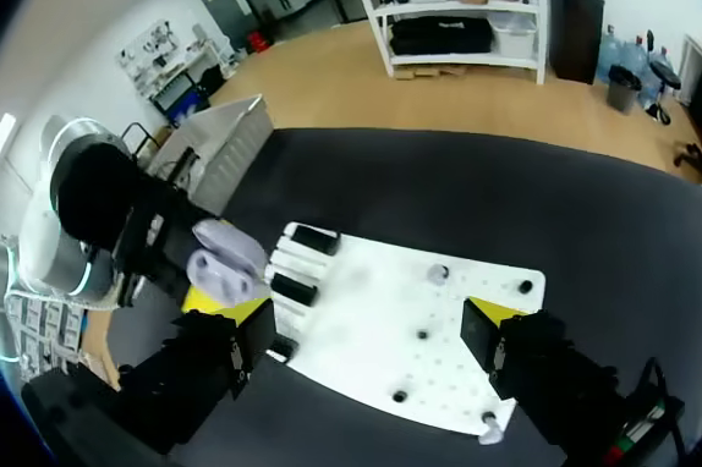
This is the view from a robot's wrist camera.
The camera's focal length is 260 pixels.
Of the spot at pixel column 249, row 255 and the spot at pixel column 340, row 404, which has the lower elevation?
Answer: It's the spot at pixel column 340, row 404.
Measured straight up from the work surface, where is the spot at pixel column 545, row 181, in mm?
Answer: Its height is 0 millimetres.
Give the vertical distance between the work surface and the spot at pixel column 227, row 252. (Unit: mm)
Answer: Its height is 158 millimetres.
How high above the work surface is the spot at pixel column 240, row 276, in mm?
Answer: It's 149 millimetres up.
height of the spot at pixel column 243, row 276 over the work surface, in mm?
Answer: It's 149 millimetres up.
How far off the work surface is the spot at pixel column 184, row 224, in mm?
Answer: It's 159 millimetres up.
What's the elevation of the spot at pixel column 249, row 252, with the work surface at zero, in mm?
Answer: Its height is 155 millimetres.
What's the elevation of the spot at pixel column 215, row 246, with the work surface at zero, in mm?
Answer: It's 162 millimetres up.
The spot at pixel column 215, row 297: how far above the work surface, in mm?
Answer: It's 147 millimetres up.
